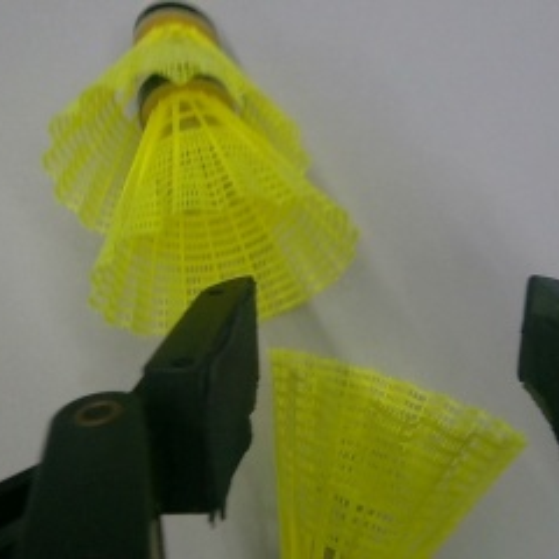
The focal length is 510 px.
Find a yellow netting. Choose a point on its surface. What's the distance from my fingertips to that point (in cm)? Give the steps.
Where the fingertips would meet: at (386, 309), depth: about 11.2 cm
Yellow netting: at (217, 238), depth: about 15.3 cm
Forward = object depth - fingertip depth = 15.3 - 11.2 = 4.1 cm
Right of the fingertips: about -4.8 cm
Down from the fingertips: about -1.9 cm
Total distance = sqrt(forward^2 + right^2 + down^2) = sqrt(4.1^2 + (-4.8)^2 + (-1.9)^2) = 6.6 cm
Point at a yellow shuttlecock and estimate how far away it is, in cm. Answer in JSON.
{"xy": [392, 455], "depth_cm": 12.1}
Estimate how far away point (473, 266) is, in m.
0.174
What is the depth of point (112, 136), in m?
0.137
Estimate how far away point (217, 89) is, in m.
0.132
